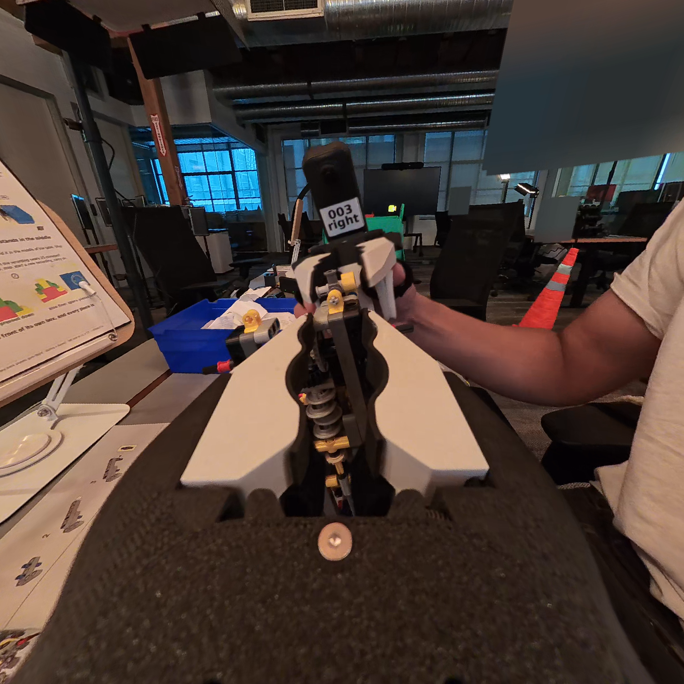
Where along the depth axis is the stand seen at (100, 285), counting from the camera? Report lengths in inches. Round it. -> 18
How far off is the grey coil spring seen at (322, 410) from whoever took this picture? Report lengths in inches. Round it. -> 6
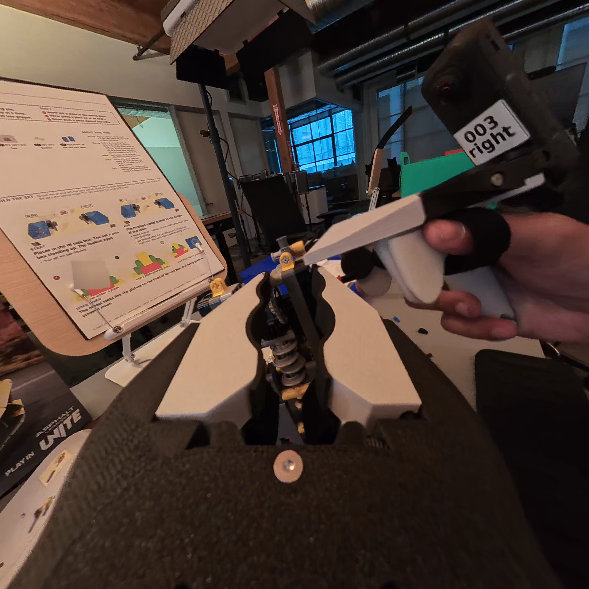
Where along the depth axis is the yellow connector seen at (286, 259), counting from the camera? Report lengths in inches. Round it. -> 6
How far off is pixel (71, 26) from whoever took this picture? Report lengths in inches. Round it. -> 114
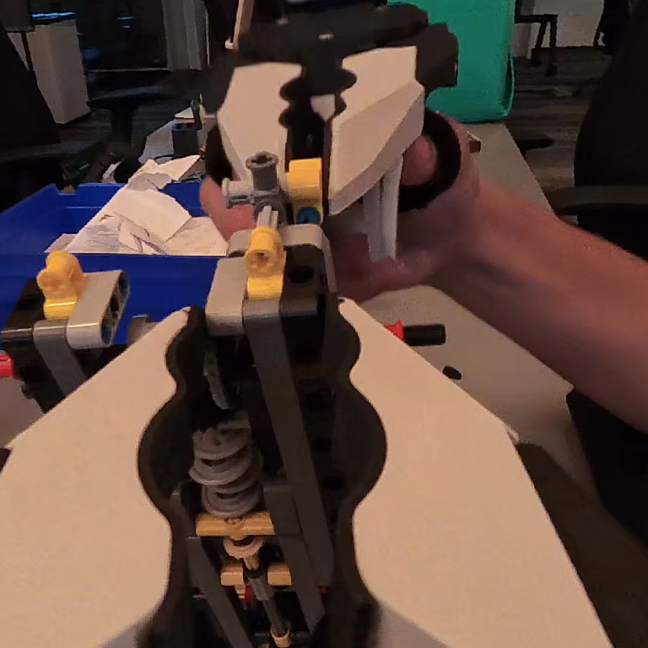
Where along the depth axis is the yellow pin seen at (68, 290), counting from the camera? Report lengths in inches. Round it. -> 6
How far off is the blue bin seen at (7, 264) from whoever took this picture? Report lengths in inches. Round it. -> 22
